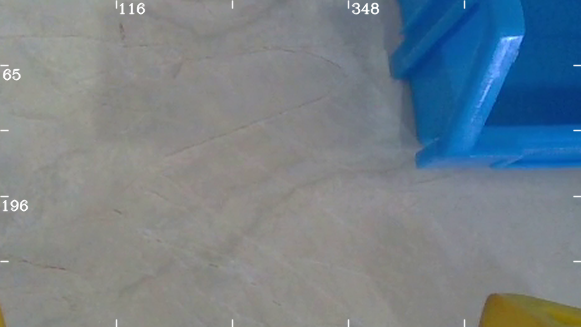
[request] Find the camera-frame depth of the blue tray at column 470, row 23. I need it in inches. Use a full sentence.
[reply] Relative to the camera, the blue tray at column 470, row 23 sits at a depth of 8.3 inches.
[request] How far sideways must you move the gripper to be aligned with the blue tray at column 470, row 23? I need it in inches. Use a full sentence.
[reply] With respect to the gripper tips, the lateral displacement of the blue tray at column 470, row 23 is 3.9 inches to the right.
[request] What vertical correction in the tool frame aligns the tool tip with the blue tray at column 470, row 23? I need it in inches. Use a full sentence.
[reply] In the gripper frame, the vertical correction needed to align with the blue tray at column 470, row 23 is 1.0 inches up.
